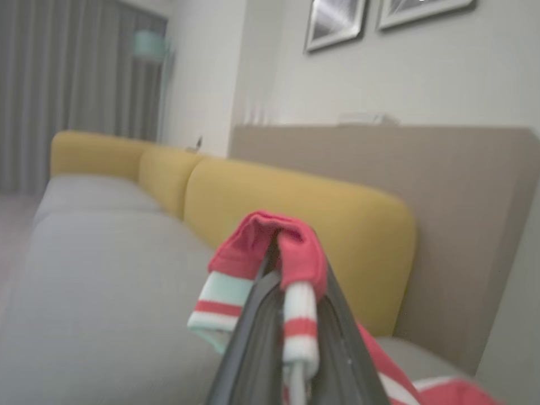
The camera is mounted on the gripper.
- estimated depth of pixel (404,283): 74.2 cm
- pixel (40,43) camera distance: 267.7 cm
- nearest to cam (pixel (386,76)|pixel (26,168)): pixel (386,76)
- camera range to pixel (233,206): 105.5 cm
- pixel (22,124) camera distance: 272.2 cm
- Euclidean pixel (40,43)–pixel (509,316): 391.9 cm
